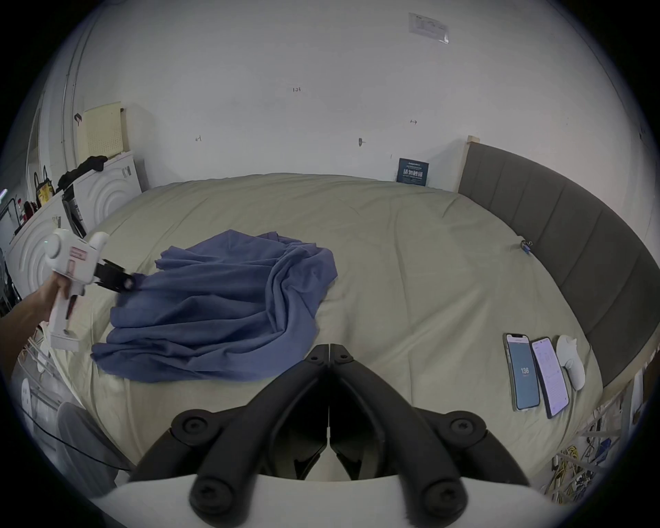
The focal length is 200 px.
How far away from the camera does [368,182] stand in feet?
2.720

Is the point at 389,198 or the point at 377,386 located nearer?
the point at 377,386

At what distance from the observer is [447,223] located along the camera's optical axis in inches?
20.48

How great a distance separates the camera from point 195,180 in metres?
0.940

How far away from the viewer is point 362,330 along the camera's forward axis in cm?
26.8

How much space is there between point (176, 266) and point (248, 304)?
8.25 inches

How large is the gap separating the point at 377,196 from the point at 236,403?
71.0cm

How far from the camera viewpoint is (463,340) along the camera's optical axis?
24.5cm

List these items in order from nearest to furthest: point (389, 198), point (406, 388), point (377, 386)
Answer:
point (377, 386), point (406, 388), point (389, 198)

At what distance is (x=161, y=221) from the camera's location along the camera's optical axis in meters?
0.515

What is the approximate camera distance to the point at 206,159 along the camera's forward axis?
95.8cm

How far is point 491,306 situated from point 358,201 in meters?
0.496

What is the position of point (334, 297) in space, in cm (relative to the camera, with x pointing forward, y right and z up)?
(31.1, 0.7, -5.4)

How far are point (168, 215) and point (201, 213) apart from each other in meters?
0.184

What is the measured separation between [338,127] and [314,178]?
1.102ft

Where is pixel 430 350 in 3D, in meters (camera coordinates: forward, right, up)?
(0.240, 0.145, -0.124)

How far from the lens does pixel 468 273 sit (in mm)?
354

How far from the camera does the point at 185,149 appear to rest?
2.954 feet

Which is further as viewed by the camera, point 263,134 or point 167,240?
point 263,134

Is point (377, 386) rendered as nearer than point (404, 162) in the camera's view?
Yes

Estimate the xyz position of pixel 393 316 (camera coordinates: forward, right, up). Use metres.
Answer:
(0.285, 0.097, -0.081)

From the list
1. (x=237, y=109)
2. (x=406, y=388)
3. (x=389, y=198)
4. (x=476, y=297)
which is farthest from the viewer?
(x=237, y=109)

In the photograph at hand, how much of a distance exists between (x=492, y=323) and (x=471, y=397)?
0.492ft
